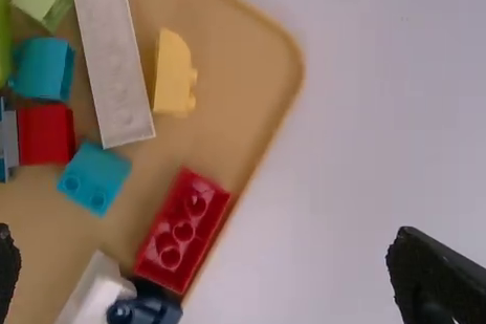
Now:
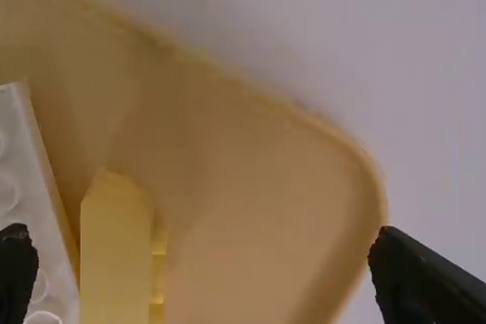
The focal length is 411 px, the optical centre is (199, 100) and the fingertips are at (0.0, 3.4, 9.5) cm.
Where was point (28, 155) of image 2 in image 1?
[126, 22]
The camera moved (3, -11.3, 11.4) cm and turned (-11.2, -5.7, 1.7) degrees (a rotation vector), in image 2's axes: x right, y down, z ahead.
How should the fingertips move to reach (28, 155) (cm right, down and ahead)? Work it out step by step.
Same point in image 1: (126, 22)
Lens distortion: small
Without the rotation = (126, 22) rotated by (11.2, 5.7, -1.7) degrees = (161, -62)
Shift in y = -62 - 155 = -217 px
Pixels from centre = -62 - 100 = -162 px
Depth = (focal length * move down - pixels from centre * move ahead) / shift = (411 * (-11.3) - (-162) * 11.4) / (-217) = (-4644.3 - (-1846.8)) / (-217) = -2797.5 / (-217) = 12.9 cm
Right of the camera = (x - centre x) * depth / focal length = (28 - 199) * 12.9 / 411 = -5.4 cm
Down from the camera = (y - centre y) * depth / focal length = (155 - 100) * 12.9 / 411 = 1.7 cm
Offset = (right, down, depth) - fingertips = (-5.4, 1.7, 12.9) - (0.0, 3.4, 9.5) = (-5.4, -1.7, 3.4) cm
Between the fingers? no
